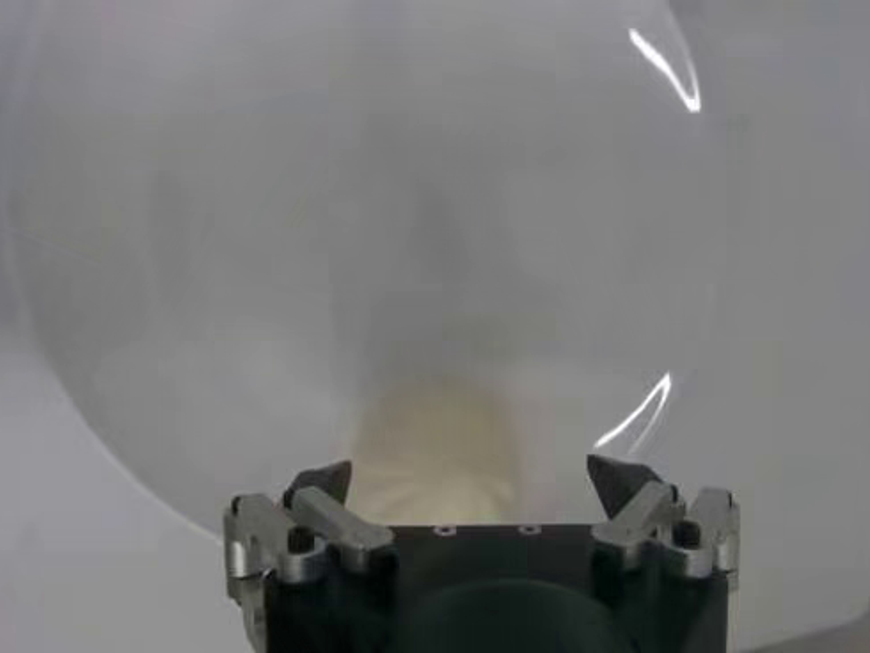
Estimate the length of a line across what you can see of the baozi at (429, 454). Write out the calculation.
Actual size: about 8.5 cm
Edges: (352, 454), (517, 454)
Size in pixels = 517 - 352 = 165 px
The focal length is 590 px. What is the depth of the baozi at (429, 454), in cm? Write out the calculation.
Distance = focal length * actual size / size in pixels = 590 * 8.5 / 165 = 30.4 cm
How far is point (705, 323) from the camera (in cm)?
32.6
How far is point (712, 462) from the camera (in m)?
0.35
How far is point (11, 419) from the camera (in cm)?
23.3
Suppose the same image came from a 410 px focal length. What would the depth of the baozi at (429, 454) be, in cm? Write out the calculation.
Distance = focal length * actual size / size in pixels = 410 * 8.5 / 165 = 21.1 cm
